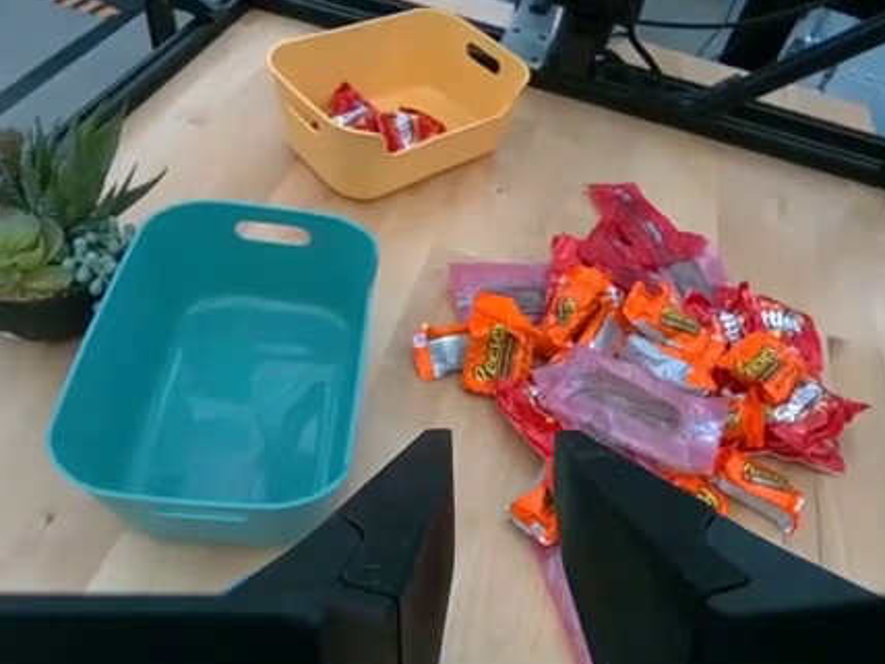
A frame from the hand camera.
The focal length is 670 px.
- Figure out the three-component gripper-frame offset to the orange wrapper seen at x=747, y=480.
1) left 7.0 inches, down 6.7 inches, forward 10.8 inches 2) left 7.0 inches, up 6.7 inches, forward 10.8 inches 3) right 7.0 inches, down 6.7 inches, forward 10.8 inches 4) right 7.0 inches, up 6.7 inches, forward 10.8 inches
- 3
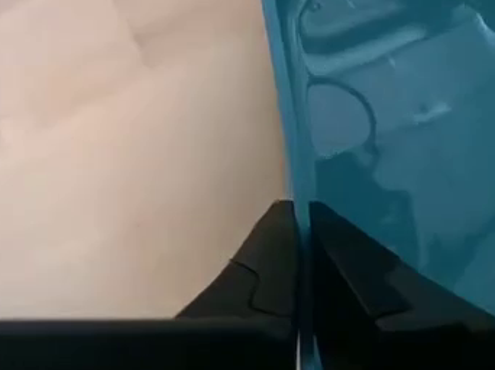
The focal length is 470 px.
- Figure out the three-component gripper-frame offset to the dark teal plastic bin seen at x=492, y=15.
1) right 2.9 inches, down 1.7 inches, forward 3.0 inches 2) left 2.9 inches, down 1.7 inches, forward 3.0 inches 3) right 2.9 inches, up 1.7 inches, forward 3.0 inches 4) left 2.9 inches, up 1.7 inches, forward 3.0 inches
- 3
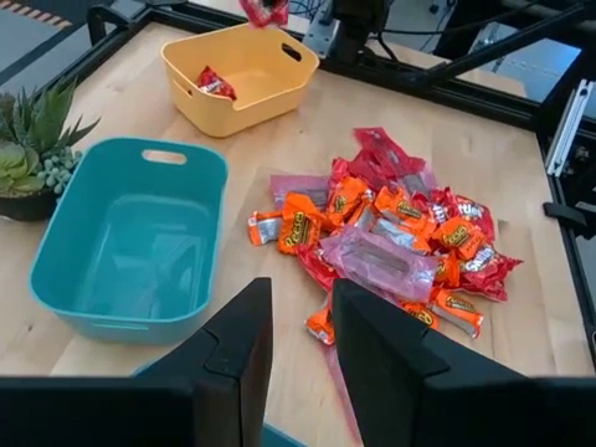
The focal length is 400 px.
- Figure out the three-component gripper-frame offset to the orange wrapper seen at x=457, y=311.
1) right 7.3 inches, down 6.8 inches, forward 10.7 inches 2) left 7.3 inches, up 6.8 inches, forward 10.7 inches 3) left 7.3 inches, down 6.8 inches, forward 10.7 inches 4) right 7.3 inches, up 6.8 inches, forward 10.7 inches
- 1
